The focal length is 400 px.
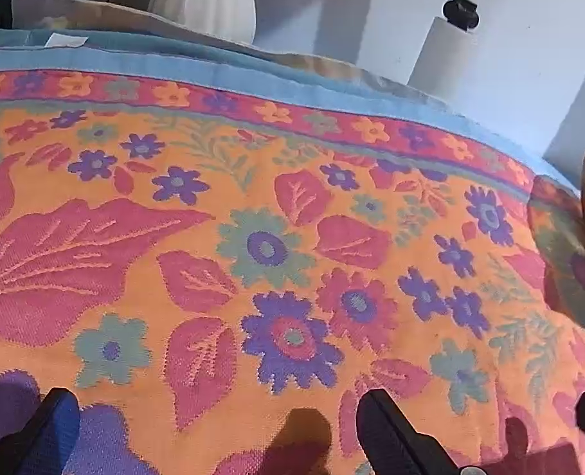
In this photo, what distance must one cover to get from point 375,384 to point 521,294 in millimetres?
137

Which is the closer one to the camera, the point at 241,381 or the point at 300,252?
the point at 241,381

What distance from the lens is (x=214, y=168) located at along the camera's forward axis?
0.705ft

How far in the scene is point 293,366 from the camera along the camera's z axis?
0.140 m

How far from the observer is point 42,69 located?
242 mm

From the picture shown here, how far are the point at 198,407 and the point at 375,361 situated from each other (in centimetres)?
7.3

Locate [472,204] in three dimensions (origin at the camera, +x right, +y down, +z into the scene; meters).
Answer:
(0.133, -0.027, 0.269)

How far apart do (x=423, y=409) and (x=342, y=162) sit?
0.546ft

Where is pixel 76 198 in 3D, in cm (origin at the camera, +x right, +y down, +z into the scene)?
(-10.1, -2.1, 16.9)

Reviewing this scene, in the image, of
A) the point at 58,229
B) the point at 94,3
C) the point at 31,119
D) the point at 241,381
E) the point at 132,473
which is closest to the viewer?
the point at 132,473

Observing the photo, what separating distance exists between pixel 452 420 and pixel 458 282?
84 millimetres

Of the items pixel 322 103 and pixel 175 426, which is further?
pixel 322 103

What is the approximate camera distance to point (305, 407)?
13.0 centimetres

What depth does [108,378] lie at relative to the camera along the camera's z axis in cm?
11.4

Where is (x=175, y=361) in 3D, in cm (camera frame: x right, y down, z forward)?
(-3.9, 4.3, 12.7)

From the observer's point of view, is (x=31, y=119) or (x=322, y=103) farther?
(x=322, y=103)

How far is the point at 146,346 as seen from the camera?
128 millimetres

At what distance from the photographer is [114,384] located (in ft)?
0.371

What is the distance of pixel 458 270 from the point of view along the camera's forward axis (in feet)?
0.700

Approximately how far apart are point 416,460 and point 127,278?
12.2 centimetres

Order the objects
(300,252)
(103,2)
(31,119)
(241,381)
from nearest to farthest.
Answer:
1. (241,381)
2. (300,252)
3. (31,119)
4. (103,2)

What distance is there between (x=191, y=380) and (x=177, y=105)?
0.652 feet

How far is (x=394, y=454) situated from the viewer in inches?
3.40
